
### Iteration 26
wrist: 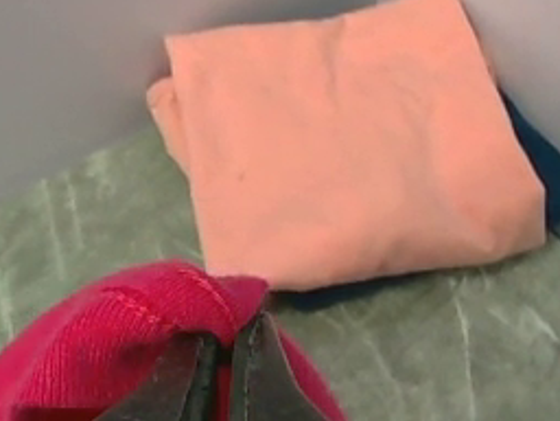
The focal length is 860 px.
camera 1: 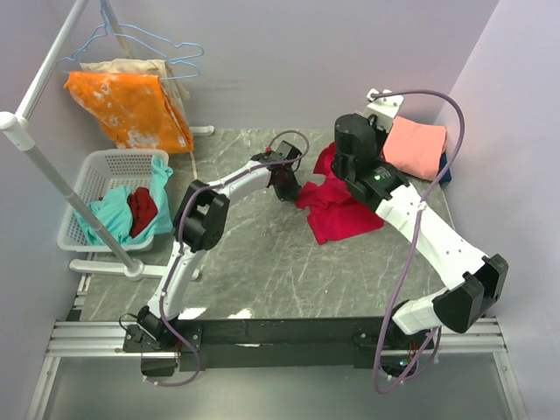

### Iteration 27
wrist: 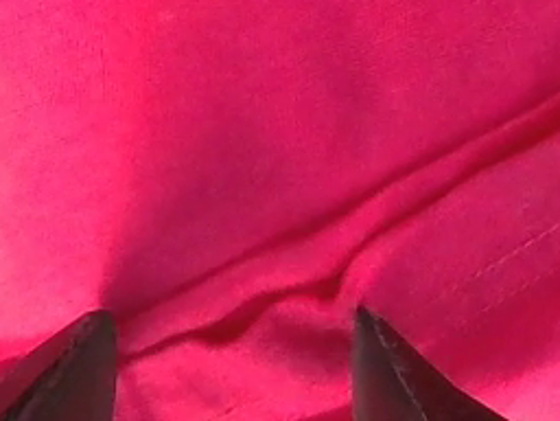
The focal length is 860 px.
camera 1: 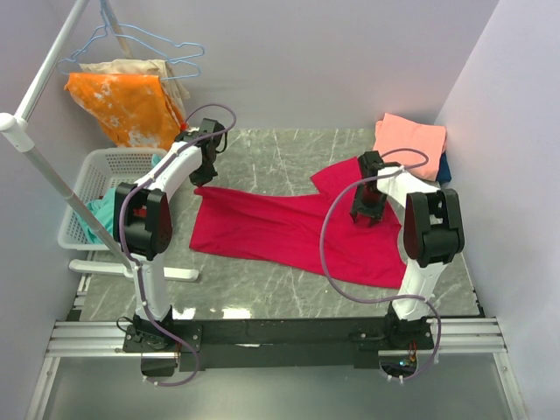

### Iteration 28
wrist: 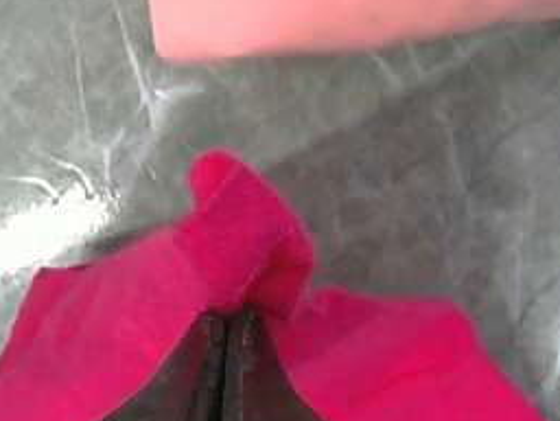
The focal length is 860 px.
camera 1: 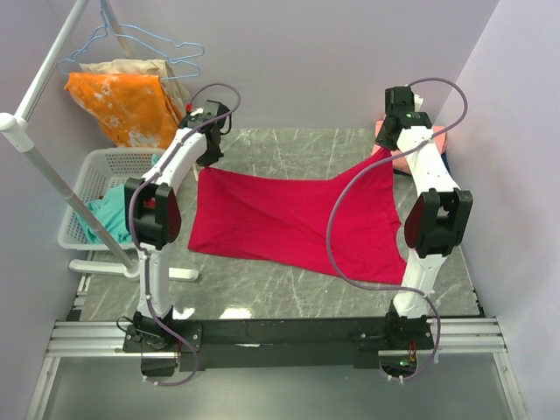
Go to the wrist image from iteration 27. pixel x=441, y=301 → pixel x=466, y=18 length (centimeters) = 5
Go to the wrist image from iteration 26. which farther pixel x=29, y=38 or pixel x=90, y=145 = pixel x=90, y=145
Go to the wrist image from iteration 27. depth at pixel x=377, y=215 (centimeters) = 14
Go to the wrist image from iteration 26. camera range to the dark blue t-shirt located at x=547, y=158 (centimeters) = 62
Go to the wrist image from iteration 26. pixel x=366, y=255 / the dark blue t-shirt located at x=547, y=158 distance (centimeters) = 17
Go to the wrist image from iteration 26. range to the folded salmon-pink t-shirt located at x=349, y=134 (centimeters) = 59
